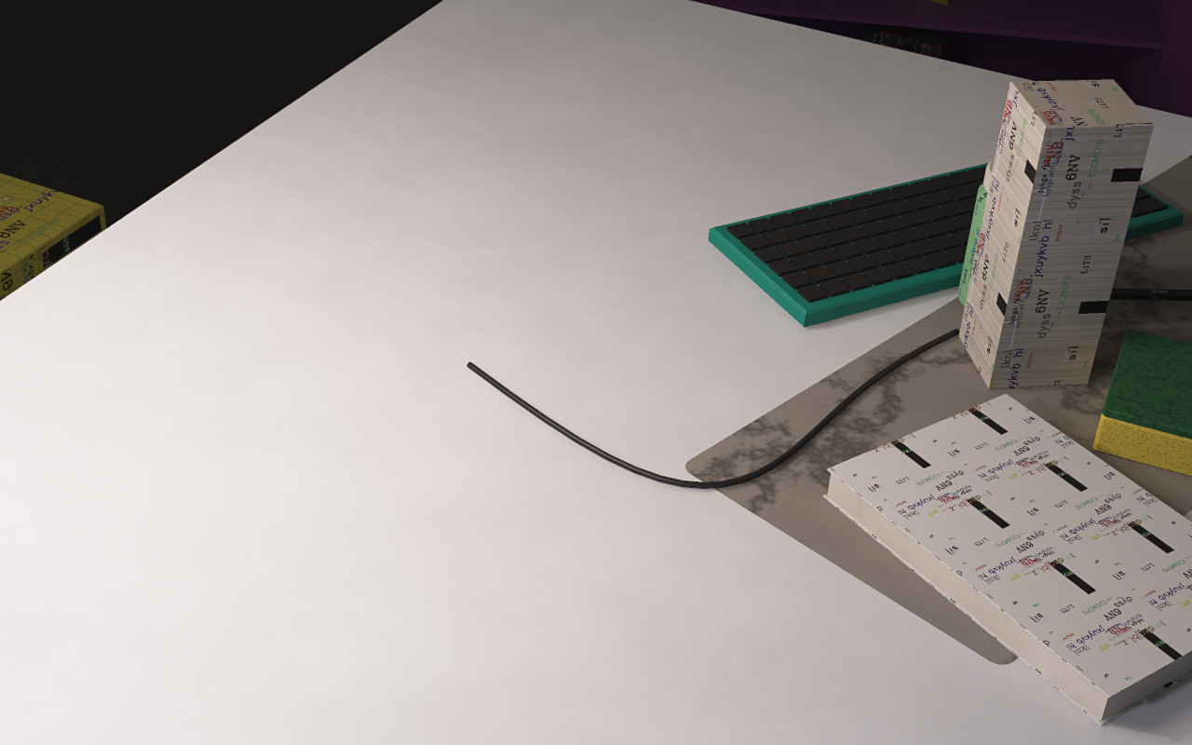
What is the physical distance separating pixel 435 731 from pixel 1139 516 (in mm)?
442

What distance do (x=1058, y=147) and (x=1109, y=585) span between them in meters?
0.28

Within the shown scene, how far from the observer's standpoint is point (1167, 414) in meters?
1.12

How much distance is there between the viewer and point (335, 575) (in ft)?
3.30

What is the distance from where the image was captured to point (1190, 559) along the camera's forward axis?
1021 millimetres

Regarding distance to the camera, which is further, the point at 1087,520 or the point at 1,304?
the point at 1,304

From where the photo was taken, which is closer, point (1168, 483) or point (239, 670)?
point (239, 670)

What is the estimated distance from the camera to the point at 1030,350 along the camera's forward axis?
1177 millimetres

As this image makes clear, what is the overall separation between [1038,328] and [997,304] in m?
0.03

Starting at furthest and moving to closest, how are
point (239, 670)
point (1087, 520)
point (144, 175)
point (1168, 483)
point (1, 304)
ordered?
point (144, 175) > point (1, 304) > point (1168, 483) > point (1087, 520) > point (239, 670)

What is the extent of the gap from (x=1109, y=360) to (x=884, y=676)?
0.38 m

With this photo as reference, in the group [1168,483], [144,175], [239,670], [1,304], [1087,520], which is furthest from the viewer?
[144,175]

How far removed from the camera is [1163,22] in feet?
8.49

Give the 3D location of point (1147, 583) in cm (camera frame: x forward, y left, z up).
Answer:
(100.2, -31.4, -12.0)

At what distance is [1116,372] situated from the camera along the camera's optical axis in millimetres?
1154

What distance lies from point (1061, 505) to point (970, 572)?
92mm

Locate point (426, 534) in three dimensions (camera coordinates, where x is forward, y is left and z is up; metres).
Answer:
(1.040, 0.100, -0.095)

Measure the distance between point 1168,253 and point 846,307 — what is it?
0.938 ft

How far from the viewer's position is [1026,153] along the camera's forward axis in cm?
110.9

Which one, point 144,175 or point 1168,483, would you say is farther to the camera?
point 144,175

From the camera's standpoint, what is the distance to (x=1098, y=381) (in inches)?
47.49

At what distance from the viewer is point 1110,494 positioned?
106.7 centimetres

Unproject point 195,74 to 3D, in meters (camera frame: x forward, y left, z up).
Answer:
(3.596, 0.818, 0.609)
